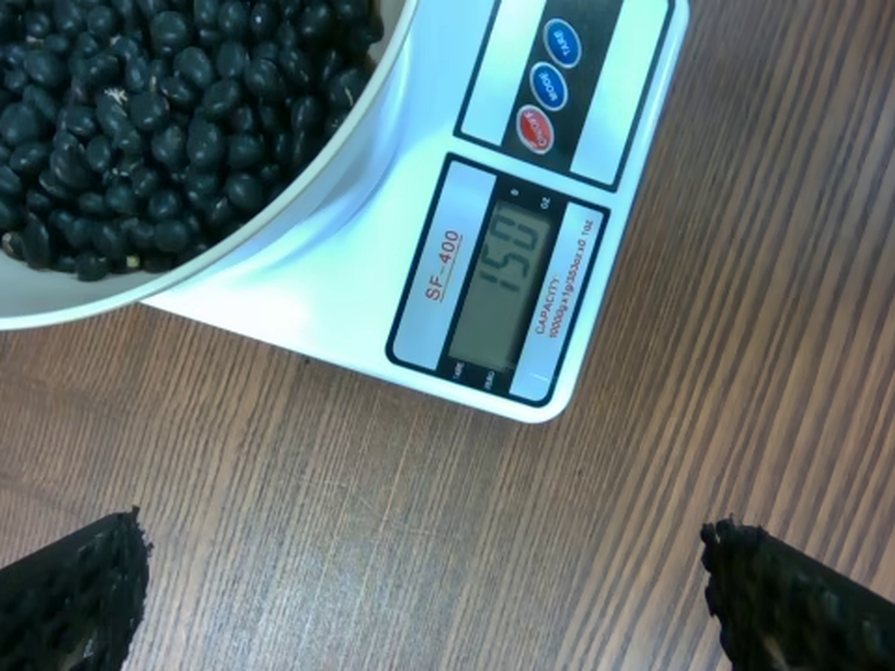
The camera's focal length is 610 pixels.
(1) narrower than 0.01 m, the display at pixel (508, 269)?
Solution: no
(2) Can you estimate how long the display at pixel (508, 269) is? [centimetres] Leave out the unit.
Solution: 5.0
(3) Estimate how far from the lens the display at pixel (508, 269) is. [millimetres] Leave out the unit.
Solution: 191
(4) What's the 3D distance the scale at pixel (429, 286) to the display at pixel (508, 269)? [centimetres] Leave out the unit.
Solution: 2.5
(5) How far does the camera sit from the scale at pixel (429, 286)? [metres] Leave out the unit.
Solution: 0.188
